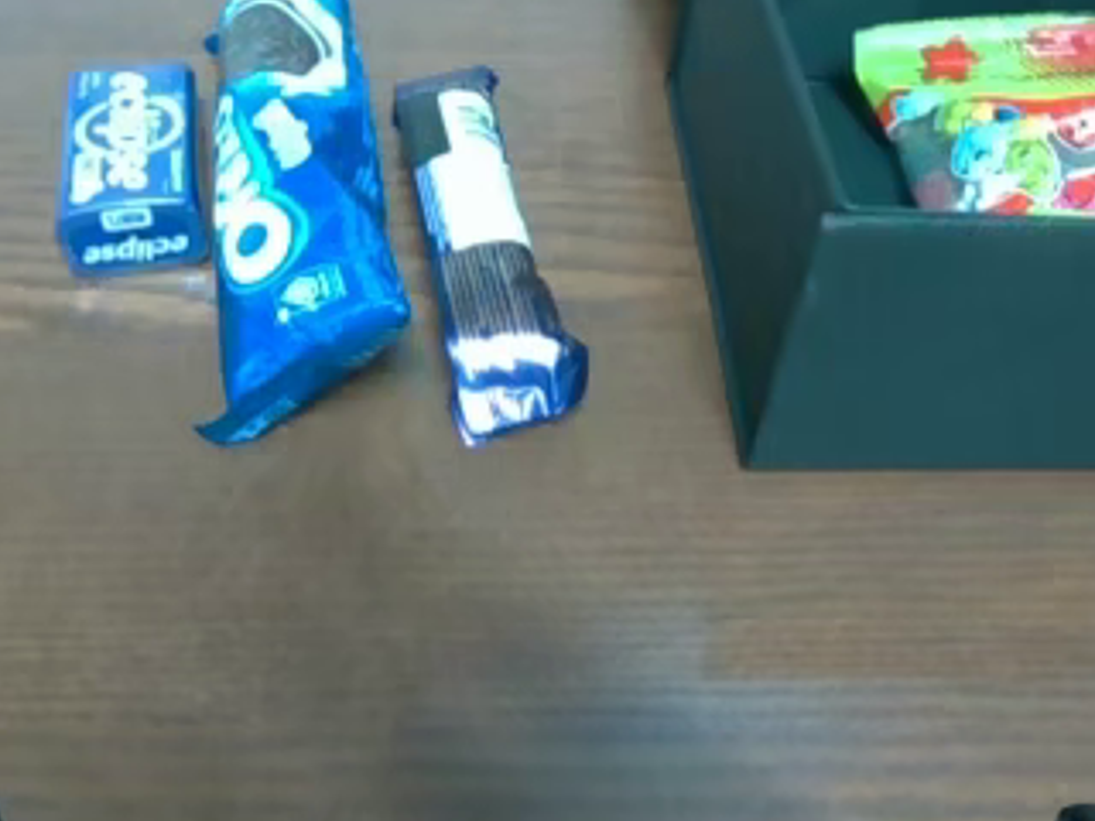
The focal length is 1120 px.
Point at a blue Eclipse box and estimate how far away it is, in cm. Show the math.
Pixel: (131, 206)
Endpoints: (62, 175), (191, 166)
Size in the image = sqrt((191 - 62)**2 + (175 - 166)**2) = 129 px
True size ~ 3.6 cm
Depth = focal length * true size / size in the image = 1120 * 3.6 / 129 = 31.3 cm
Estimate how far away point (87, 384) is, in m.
0.292
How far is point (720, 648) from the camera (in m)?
0.248
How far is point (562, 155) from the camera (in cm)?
36.4
